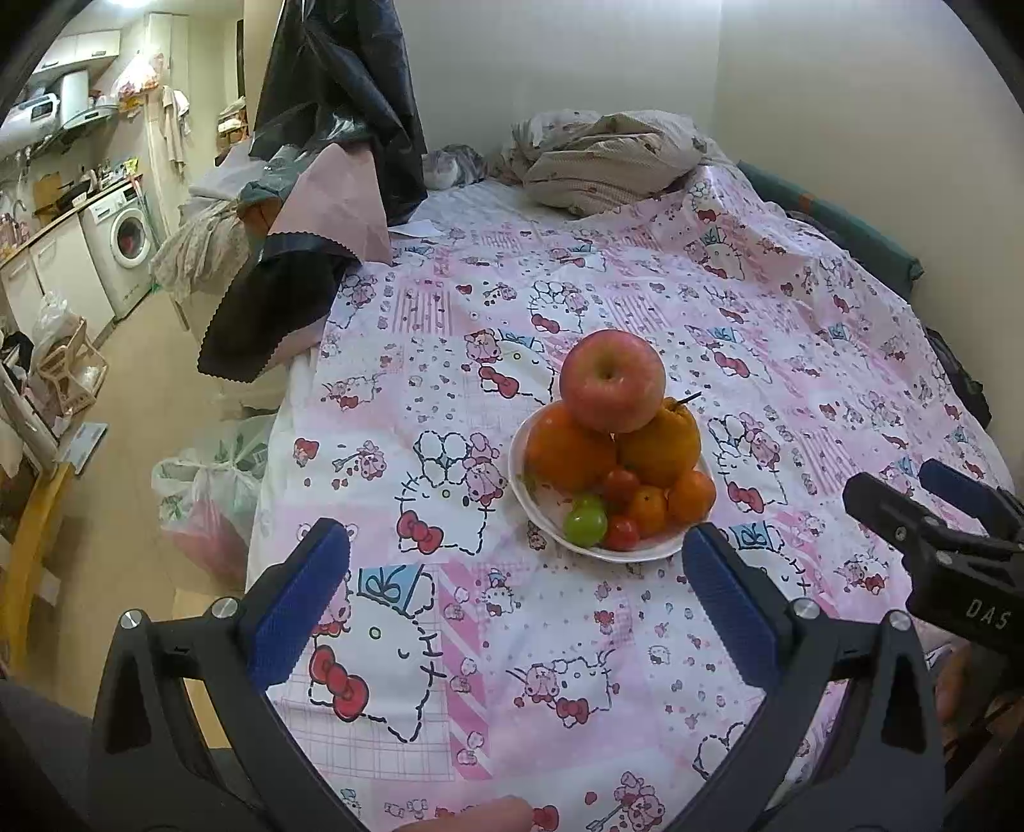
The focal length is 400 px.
A gripper closing on the red apple needs an opening of about eight centimetres.
Of the crumpled blanket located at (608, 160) and the bedspread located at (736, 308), the one farther from the camera is the crumpled blanket.
Measured in 3D, the distance from the green fruit located at (585, 523) to the white plate located at (647, 549) is six centimetres.
